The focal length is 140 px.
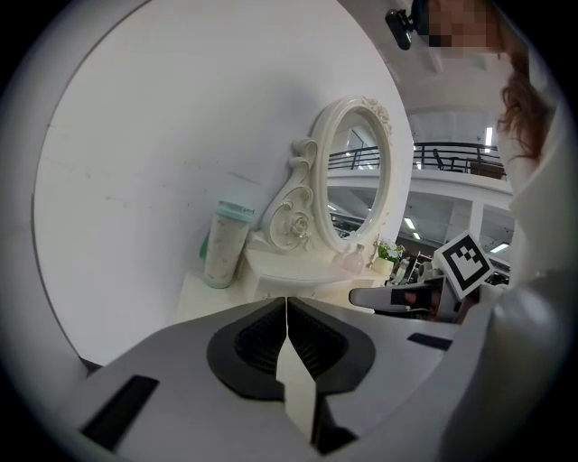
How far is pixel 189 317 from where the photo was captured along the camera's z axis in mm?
171

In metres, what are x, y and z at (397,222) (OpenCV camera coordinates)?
(0.856, -0.069, 0.885)

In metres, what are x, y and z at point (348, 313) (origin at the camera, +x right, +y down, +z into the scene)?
(0.037, 0.050, 0.071)

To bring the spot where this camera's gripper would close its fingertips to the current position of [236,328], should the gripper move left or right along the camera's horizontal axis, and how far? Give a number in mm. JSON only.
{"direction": "left", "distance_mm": 33}

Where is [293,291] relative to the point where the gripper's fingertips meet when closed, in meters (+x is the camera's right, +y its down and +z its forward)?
(0.004, 0.068, 0.152)

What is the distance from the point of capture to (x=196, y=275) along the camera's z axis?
0.918 feet

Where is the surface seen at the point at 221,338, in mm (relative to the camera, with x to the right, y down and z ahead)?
(-29, 48, 48)

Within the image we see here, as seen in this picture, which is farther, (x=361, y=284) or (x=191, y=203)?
(x=361, y=284)

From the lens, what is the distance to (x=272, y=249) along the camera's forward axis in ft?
1.151

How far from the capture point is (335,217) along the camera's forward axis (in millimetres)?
491

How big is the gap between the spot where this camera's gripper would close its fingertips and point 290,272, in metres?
0.170

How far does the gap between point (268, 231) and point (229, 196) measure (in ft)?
0.415

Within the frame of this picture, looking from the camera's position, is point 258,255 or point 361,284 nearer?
point 258,255

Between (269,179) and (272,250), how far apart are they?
18.7 centimetres

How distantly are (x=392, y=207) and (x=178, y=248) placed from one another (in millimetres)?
948

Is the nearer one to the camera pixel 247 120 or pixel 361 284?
pixel 247 120

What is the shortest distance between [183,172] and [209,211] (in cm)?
10.5

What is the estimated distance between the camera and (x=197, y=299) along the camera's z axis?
21.7cm

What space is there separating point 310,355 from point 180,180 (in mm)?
355

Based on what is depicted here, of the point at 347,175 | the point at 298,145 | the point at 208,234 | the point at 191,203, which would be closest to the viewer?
the point at 191,203

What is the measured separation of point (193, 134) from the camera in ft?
0.744

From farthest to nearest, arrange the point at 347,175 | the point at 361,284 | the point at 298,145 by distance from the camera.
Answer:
the point at 361,284 → the point at 347,175 → the point at 298,145

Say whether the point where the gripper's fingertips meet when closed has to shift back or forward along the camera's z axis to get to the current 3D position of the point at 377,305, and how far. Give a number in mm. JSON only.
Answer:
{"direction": "forward", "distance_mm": 31}

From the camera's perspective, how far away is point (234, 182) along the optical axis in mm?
302

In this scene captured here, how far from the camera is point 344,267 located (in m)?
0.467

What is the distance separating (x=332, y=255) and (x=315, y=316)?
0.460 metres

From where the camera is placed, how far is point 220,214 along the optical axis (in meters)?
0.239
